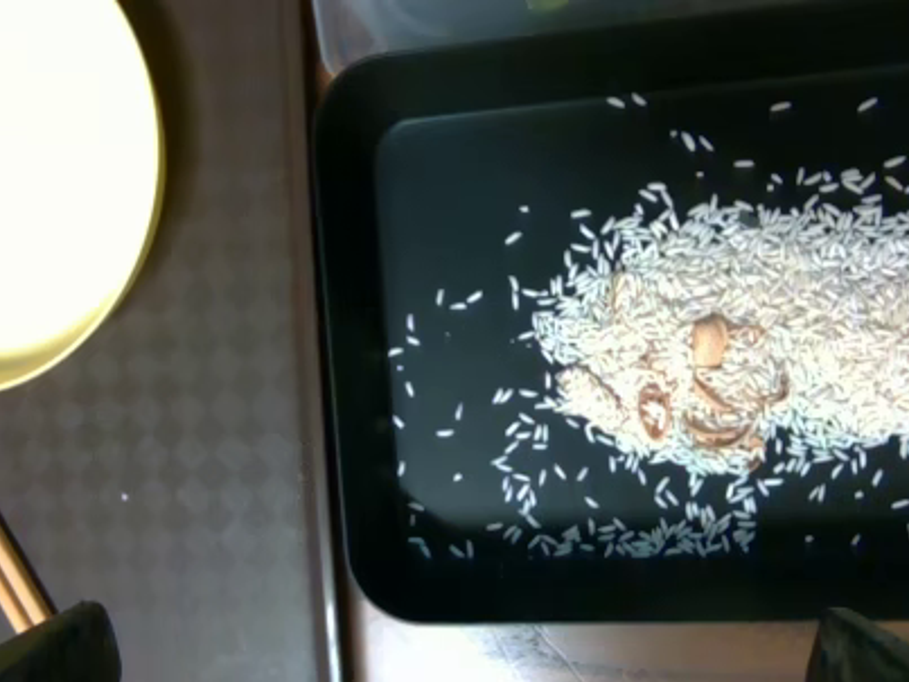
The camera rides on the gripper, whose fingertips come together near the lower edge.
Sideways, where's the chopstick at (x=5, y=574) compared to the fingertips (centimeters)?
19.5 centimeters left
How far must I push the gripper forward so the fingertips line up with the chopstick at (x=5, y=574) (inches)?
around 7.2 inches
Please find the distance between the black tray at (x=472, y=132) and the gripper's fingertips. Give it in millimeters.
around 217 millimeters
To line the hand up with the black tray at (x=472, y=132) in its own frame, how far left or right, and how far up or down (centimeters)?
0.6 centimeters right; 5.0 centimeters up
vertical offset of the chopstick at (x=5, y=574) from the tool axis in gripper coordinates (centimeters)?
12.7 centimeters down
